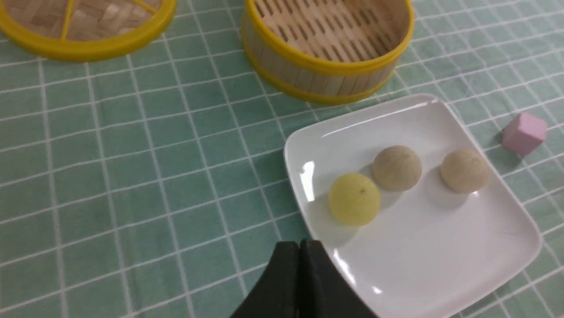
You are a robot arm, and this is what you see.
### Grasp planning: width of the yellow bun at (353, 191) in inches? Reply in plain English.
I'd put it at 2.0 in.

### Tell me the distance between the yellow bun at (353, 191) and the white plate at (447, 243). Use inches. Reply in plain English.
About 4.9 in, straight-line.

